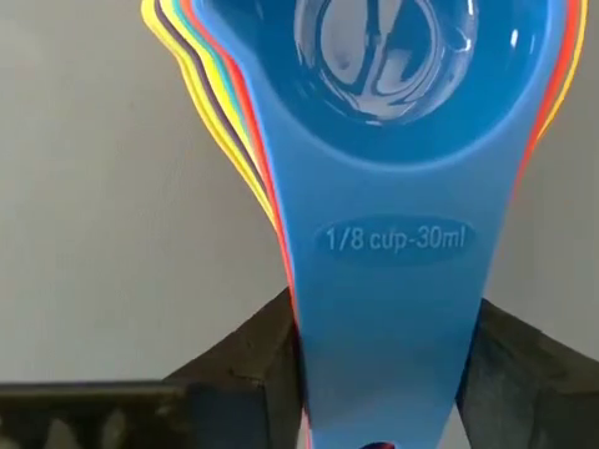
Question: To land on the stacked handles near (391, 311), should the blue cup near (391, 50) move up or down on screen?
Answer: down

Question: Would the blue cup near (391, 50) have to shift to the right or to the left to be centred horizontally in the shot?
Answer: left

